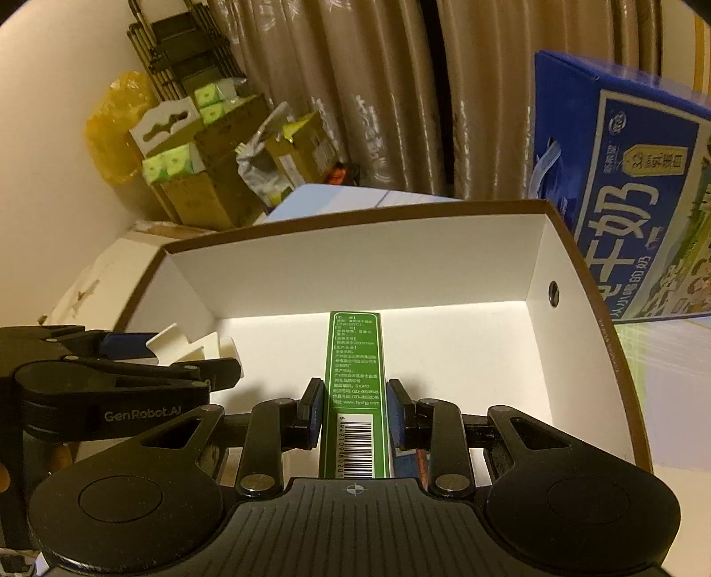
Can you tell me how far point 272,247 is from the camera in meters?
0.27

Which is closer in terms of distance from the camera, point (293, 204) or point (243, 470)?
point (243, 470)

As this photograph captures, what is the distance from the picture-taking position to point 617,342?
13.3cm

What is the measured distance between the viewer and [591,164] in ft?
0.48

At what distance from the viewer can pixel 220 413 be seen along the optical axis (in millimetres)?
83

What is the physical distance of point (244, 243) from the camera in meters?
0.27

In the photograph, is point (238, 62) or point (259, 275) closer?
point (259, 275)

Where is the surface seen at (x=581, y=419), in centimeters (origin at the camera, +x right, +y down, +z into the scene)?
(14.6, 7.3, 16.9)

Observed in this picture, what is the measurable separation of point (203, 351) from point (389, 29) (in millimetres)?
1268

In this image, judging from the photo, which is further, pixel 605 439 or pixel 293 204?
pixel 293 204

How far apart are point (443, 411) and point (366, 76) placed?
144.3cm

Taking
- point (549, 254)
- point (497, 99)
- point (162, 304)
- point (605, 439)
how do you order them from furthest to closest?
point (497, 99)
point (162, 304)
point (549, 254)
point (605, 439)

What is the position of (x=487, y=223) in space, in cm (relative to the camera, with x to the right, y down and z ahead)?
(9.9, -6.3, 23.0)

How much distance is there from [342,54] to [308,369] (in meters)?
1.36

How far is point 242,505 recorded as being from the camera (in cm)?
5.0

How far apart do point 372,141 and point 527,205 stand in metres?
1.40

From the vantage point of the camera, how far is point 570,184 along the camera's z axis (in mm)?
174

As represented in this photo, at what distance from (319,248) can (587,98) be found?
224 mm

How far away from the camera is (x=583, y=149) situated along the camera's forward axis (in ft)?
0.48

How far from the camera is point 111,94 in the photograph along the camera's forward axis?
0.87m

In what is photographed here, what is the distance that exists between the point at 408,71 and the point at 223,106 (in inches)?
27.80

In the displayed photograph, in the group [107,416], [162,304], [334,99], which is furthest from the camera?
[334,99]

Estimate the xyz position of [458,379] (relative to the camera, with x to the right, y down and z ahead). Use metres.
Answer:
(0.086, 0.061, 0.263)
